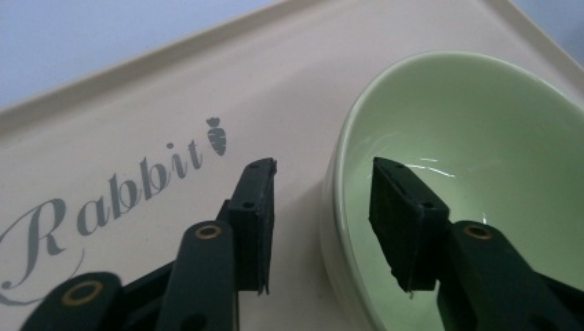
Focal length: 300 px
From this vantage point, how far off is the tray at (138, 104), in m? No need to be exact.

0.14

From the camera's point of view, which is nearer: the spot at pixel (451, 299) or the spot at pixel (550, 162)?

spot at pixel (451, 299)

Please determine how far apart the bowl at (482, 171) and the tray at (138, 104) are. Answer in m. No need to be exact.

0.17

Give me the depth of the bowl at (482, 171). Answer in m. No need to be exact.

0.14

What's the range from the camera to the spot at pixel (109, 164), in m? No need to be exact.

0.12

